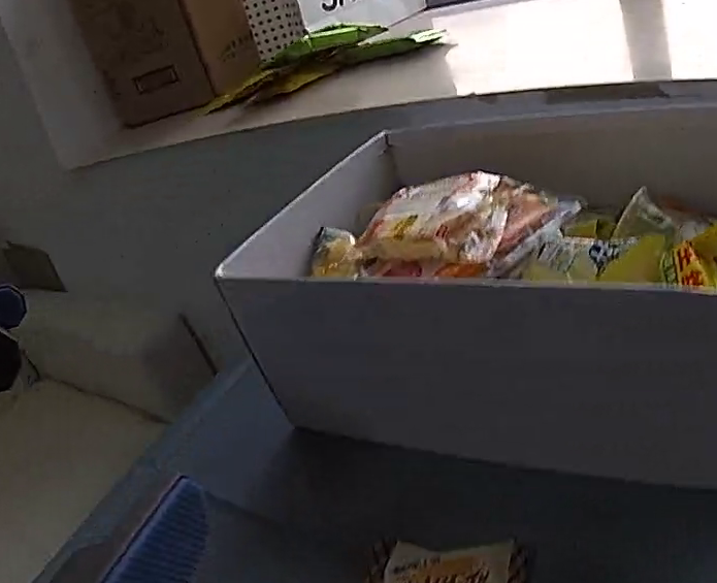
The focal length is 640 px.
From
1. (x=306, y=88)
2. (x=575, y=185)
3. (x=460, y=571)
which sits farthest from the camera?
(x=306, y=88)

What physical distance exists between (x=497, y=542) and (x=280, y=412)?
19.8 cm

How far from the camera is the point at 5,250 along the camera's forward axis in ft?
4.192

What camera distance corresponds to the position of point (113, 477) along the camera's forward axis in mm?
885

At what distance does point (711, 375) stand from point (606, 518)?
0.095 metres

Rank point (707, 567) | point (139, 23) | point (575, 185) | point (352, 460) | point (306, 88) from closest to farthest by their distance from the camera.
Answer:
point (707, 567), point (352, 460), point (575, 185), point (306, 88), point (139, 23)

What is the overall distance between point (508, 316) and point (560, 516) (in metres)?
0.110

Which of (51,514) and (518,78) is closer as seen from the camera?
(518,78)

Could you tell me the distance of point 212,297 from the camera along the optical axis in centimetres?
86.9

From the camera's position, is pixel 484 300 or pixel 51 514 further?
pixel 51 514

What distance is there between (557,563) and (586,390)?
8.4 centimetres

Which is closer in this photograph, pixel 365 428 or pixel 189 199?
pixel 365 428

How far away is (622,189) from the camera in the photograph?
407 millimetres

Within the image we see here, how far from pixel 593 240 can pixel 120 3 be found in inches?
32.11

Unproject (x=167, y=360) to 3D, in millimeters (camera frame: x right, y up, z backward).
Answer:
(-293, -103, -937)

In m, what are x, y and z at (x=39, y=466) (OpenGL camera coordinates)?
(-0.559, -0.293, -0.968)

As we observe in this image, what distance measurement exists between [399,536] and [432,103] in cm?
34.0

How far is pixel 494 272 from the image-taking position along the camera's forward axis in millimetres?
346

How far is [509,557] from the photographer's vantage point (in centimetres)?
27.3

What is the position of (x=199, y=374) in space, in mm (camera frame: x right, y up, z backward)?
(-255, -129, -983)

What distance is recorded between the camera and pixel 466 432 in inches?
12.85

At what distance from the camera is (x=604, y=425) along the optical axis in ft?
0.889

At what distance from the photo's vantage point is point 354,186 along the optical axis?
0.469 m
